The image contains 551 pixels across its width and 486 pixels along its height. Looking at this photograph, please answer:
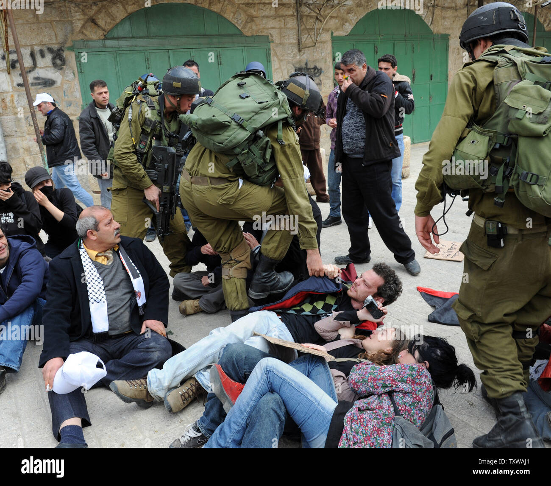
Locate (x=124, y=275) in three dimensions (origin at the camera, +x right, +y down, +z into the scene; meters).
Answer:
(-1.04, 0.23, 3.31)

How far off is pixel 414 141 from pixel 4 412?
11.1 m

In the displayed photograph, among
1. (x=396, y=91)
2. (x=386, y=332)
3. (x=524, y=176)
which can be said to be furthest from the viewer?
(x=396, y=91)

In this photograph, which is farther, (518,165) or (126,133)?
(126,133)

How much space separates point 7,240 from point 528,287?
3581mm

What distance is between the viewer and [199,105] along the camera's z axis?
135 inches

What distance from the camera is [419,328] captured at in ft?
11.9

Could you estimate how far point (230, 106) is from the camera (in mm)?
3229

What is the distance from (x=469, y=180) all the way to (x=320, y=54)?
27.9 feet

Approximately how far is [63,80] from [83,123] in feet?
7.59

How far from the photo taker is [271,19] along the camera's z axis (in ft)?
30.6

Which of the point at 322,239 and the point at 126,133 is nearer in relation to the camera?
the point at 126,133

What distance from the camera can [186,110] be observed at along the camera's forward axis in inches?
161

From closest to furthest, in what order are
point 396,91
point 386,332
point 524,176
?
point 524,176 < point 386,332 < point 396,91

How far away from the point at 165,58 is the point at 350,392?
736 cm

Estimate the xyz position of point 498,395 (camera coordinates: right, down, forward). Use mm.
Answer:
(1114, 761, 2412)

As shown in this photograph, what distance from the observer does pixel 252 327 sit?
3.17 meters

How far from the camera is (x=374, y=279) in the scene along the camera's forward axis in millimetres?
3207

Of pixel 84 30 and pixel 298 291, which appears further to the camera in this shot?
pixel 84 30

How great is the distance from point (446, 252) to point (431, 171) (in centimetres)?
300

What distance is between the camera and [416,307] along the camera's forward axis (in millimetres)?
4055

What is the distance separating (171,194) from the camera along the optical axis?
428 cm

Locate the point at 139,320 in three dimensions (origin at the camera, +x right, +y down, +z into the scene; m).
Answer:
(-0.94, 0.54, 3.33)
